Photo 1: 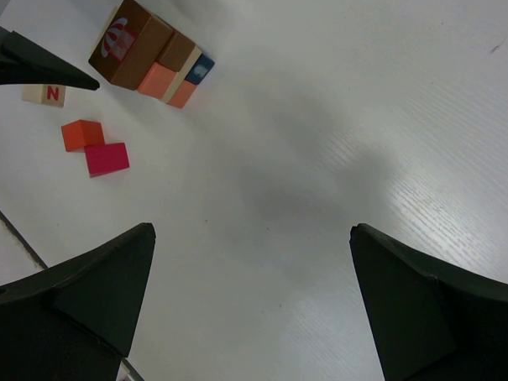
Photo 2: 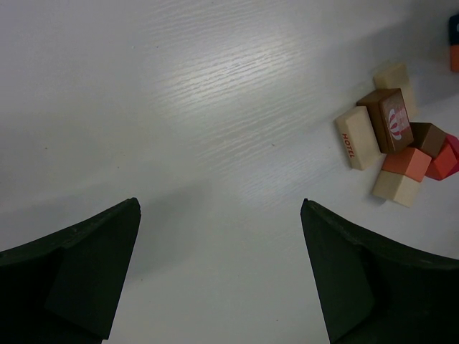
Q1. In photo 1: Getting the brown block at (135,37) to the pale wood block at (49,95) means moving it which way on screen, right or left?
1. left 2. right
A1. 1

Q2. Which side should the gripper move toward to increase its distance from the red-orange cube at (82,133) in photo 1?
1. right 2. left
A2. 1

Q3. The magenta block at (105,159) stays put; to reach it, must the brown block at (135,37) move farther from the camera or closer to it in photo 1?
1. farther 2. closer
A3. 1

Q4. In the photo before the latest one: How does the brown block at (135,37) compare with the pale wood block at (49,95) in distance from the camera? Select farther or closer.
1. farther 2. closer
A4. 2

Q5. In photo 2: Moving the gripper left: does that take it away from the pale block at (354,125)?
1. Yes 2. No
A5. 1

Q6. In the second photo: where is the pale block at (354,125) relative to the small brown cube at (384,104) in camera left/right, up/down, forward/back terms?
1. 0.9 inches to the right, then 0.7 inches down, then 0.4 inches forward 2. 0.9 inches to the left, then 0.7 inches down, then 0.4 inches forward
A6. 2

